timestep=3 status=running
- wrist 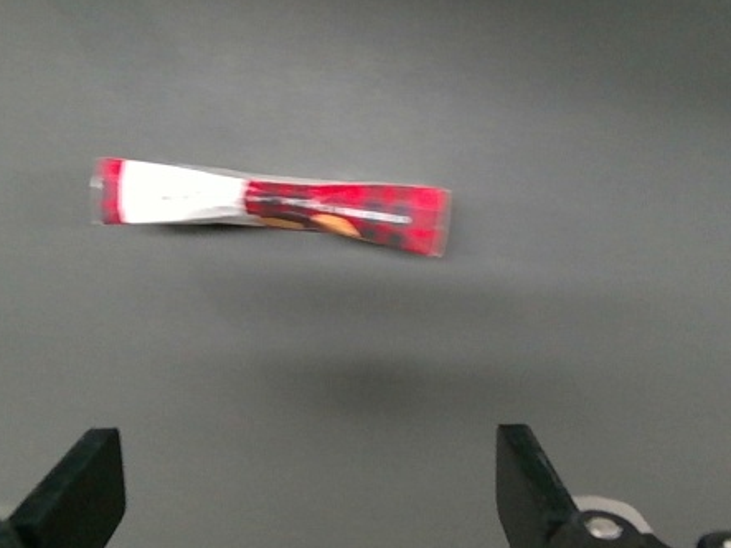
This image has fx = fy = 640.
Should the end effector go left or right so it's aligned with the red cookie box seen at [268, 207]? left
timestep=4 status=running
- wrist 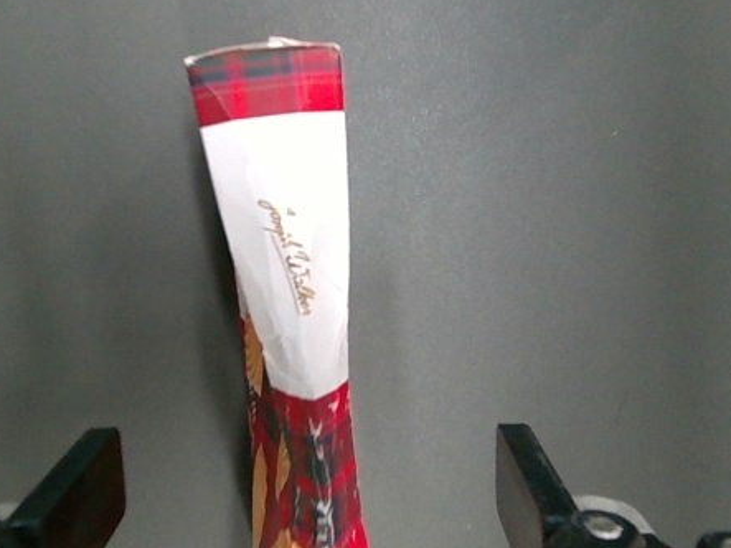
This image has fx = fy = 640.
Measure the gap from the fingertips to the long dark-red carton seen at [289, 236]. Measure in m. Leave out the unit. 0.050
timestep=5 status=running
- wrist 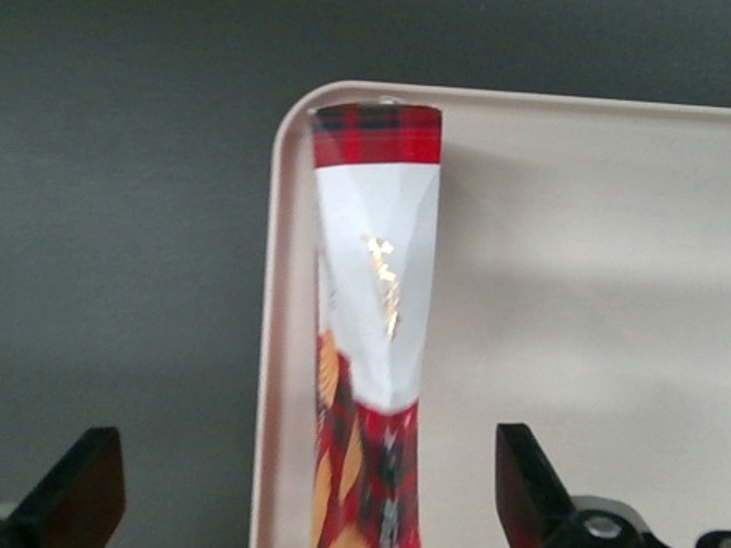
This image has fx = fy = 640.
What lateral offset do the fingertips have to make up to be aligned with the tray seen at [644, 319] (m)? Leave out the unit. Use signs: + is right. 0.149
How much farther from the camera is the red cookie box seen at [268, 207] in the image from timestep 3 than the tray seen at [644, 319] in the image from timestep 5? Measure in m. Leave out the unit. 0.088
